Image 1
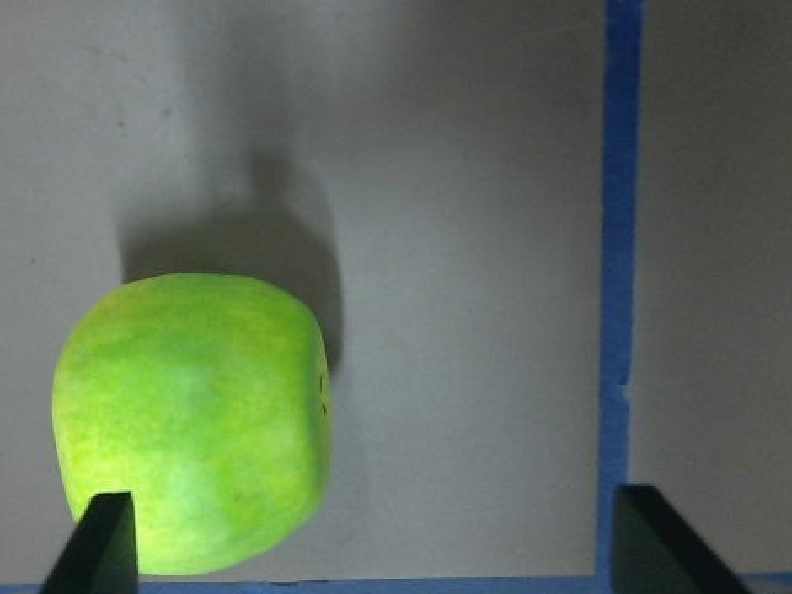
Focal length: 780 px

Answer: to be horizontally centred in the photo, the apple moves right.
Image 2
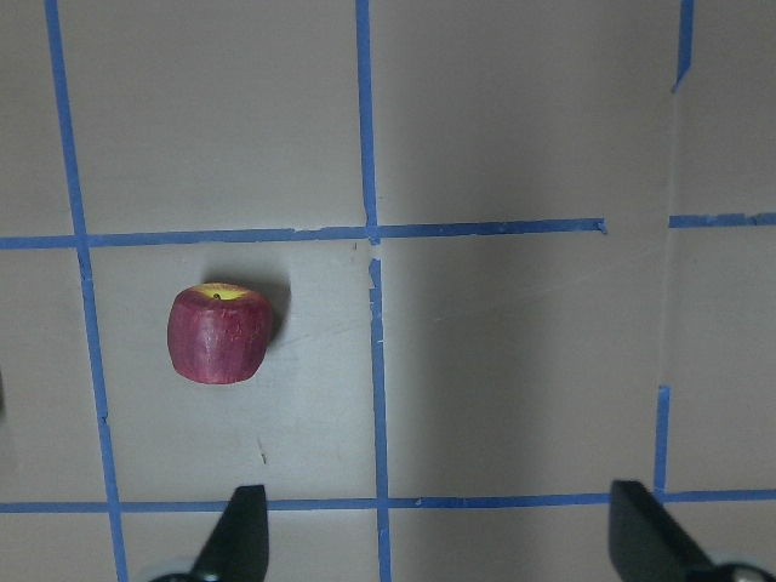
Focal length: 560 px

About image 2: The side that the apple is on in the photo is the left.
